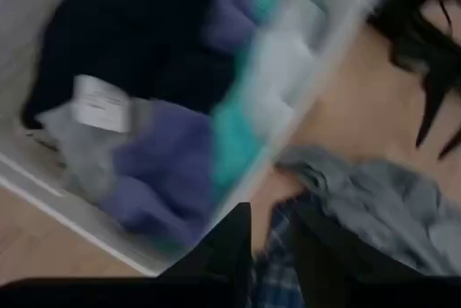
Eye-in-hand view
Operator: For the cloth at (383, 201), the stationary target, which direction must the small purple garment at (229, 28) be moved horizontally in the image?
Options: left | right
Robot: right
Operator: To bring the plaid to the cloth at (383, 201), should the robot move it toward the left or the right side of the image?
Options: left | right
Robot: right
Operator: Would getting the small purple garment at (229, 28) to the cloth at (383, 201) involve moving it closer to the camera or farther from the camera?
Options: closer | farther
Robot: farther
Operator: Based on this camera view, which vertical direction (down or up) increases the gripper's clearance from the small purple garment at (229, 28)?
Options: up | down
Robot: down
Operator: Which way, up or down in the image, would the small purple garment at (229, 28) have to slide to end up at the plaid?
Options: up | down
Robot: down
